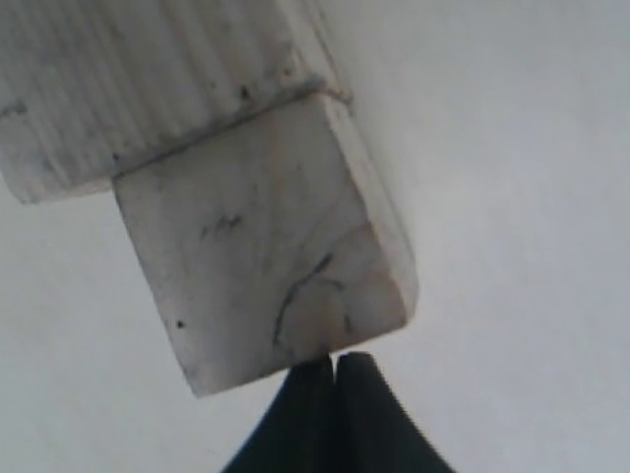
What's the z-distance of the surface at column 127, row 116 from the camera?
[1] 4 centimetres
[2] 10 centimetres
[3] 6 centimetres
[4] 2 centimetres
2

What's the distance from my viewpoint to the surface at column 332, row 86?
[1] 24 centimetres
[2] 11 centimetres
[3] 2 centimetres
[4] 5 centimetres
2

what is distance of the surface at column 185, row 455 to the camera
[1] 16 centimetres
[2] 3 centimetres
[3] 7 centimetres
1

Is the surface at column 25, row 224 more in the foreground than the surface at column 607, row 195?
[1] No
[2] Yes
1

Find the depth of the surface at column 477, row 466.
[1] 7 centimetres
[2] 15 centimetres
2

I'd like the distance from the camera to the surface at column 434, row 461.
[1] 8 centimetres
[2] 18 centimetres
1

